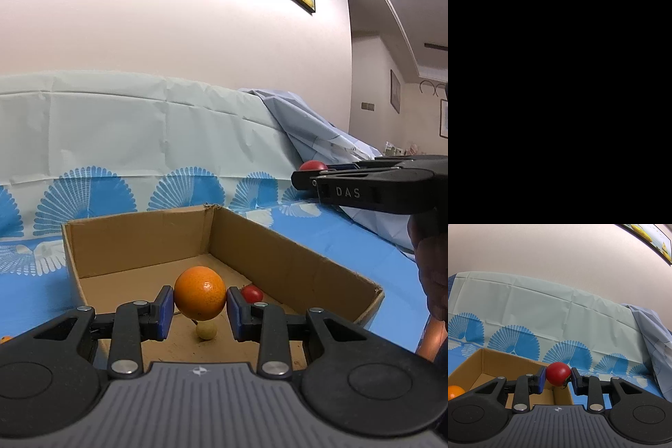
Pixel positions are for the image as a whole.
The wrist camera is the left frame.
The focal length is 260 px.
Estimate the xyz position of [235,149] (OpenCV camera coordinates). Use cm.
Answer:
(4.2, -25.5, 85.7)

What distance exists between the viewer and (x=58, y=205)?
0.512 meters

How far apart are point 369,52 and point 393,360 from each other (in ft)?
11.584

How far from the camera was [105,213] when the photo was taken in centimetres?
59.9

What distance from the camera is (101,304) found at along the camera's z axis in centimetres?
32.8

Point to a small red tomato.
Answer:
[251,293]

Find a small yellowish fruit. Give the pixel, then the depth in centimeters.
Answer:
(206, 331), 30.0 centimeters

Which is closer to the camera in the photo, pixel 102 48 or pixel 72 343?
pixel 72 343

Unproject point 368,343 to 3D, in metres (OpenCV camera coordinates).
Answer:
(0.047, 0.037, 0.066)

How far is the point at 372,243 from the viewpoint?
76.0 cm

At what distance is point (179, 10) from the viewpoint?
0.716 meters

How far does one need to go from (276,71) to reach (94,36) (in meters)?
0.888

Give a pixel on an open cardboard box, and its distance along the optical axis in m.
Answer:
(288,255), 0.371 m

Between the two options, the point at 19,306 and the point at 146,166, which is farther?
the point at 146,166

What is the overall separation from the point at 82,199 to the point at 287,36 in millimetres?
1340

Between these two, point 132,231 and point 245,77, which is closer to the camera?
point 132,231

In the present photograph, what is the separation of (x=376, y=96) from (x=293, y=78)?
2.009m

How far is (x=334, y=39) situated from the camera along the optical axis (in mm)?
1437

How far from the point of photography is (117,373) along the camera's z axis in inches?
2.13

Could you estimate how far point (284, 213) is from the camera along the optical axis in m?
0.923
